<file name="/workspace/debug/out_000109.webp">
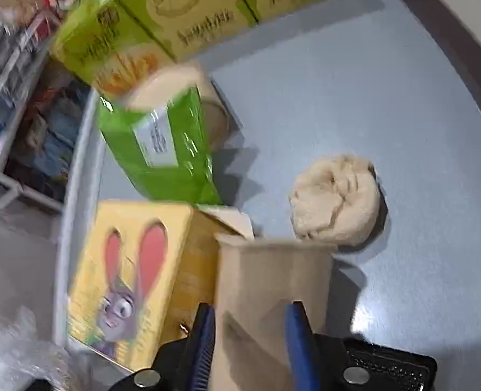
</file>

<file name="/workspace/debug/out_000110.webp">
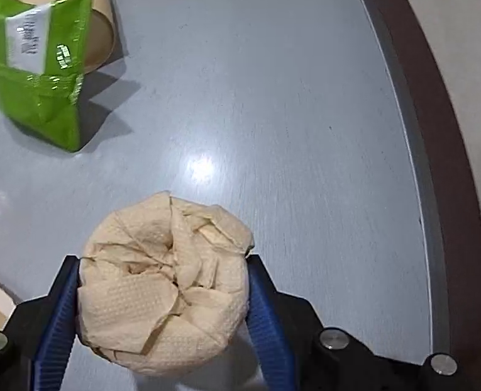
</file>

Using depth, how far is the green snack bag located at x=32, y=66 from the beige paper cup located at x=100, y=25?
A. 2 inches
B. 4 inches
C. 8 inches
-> A. 2 inches
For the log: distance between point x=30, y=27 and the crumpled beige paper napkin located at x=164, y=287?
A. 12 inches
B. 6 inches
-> B. 6 inches
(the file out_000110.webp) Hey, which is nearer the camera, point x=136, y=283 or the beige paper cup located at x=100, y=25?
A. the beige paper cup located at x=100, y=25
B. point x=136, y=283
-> B. point x=136, y=283
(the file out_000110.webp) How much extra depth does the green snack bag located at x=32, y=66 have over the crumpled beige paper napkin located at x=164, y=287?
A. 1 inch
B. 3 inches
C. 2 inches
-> B. 3 inches
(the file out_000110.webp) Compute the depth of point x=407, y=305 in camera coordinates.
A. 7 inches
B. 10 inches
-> A. 7 inches
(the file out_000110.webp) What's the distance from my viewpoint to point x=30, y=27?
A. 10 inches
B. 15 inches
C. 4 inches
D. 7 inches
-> D. 7 inches
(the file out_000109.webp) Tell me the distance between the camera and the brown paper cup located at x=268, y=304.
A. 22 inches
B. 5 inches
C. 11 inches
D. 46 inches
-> B. 5 inches
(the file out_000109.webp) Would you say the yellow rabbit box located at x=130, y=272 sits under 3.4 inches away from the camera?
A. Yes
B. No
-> B. No
